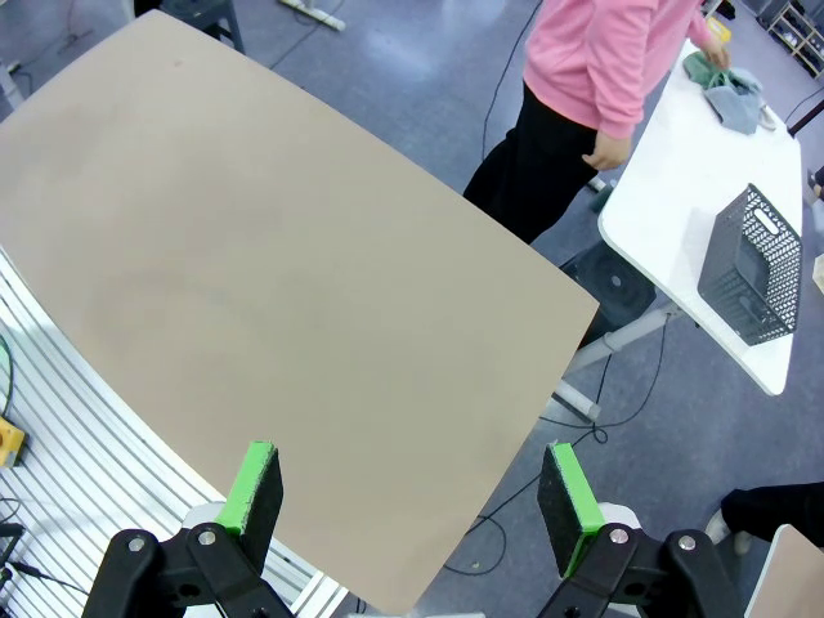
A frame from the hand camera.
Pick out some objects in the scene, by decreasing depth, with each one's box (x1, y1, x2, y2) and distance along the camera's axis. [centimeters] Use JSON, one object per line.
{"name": "yellow object", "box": [707, 17, 733, 44], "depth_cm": 285.9}
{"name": "black stool", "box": [560, 241, 657, 348], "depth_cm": 136.1}
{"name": "green cloth", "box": [684, 52, 729, 90], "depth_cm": 116.2}
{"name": "gray-blue cloth", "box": [704, 68, 763, 135], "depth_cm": 108.1}
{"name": "white table", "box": [568, 42, 802, 395], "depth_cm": 97.5}
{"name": "dark gray plastic basket", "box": [698, 184, 802, 345], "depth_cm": 90.5}
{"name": "white table", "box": [0, 251, 348, 618], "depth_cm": 62.5}

